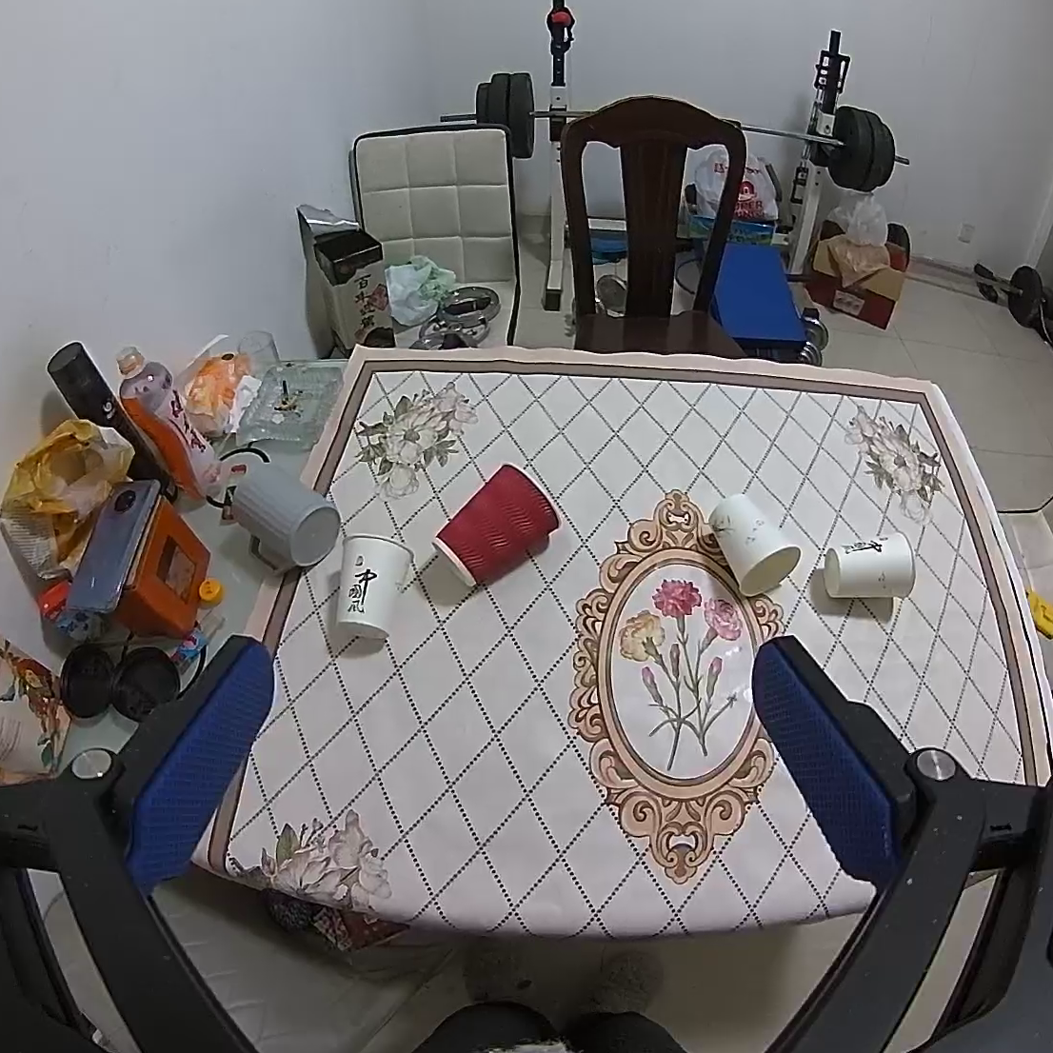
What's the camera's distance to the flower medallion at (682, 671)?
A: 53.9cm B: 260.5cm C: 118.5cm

A

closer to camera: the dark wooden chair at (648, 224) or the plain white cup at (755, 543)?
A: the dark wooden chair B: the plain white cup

B

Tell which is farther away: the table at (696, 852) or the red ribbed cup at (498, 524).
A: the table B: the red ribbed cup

B

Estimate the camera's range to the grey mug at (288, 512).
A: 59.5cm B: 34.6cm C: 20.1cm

A

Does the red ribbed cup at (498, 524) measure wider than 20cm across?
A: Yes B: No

B

